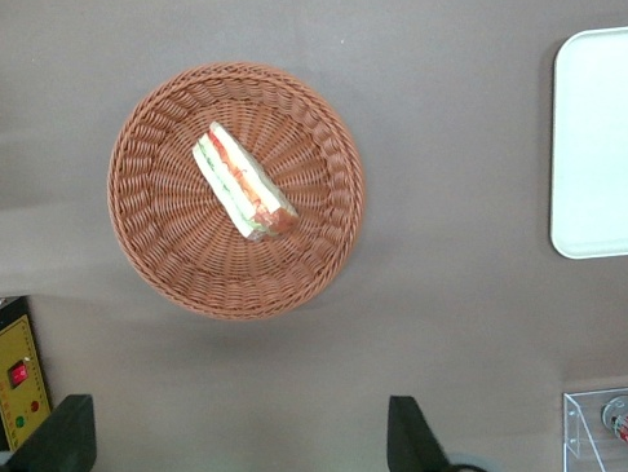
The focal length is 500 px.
1. The spot at 376,82 vs the spot at 53,435: is the first one nearer the camera?
nope
2. The spot at 252,195 vs the spot at 358,361: is the first one nearer the camera?
yep
3. how far is it the spot at 465,132 to the spot at 53,435
In centimetres, please. Digits only.
57.6
4. Distance from camera to the spot at 597,321: does it exceed 30cm?
yep
5. Can you tell how far the spot at 465,132 is from the camera? In centimetres, please. Digits only.
61.1
6. What's the z-distance of the spot at 398,106 from the camera? In centimetres, please. Digits only.
60.2
